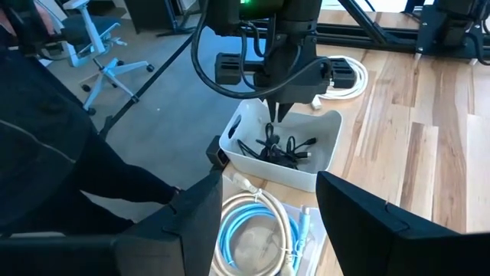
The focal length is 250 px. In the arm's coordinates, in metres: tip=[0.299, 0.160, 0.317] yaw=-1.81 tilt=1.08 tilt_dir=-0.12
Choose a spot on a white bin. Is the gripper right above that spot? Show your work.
White bin: at (303, 126)
Spot straight below the gripper: below the image
Offset right in the image ≈ 0.037 m
Offset up in the image ≈ 0.292 m
Image right, in the arm's axes = (cos(yaw), sin(yaw)) = (cos(-1.81), sin(-1.81)) = (-0.237, -0.972)
Image up, in the arm's axes = (-sin(yaw), cos(yaw)) = (0.972, -0.237)
Move = offset right · image right + offset up · image up = 0.037 · (-0.237, -0.972) + 0.292 · (0.972, -0.237) = (0.275, -0.105) m
New position = tip + move = (0.299, 0.160) + (0.275, -0.105) = (0.574, 0.055) m
Length of the move = √(0.275² + (-0.105)²) = 0.294 m
Lined up (within 0.02 m)? 0.294 ≥ 0.02, so no
